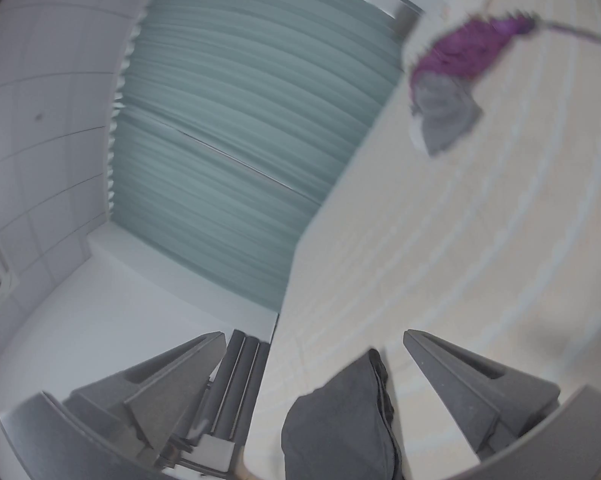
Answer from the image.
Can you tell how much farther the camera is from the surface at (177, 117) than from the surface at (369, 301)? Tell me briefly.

107.2 cm farther.

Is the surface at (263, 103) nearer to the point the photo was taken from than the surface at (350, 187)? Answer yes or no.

No.

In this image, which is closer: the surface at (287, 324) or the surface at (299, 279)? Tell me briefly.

Closer: the surface at (287, 324)

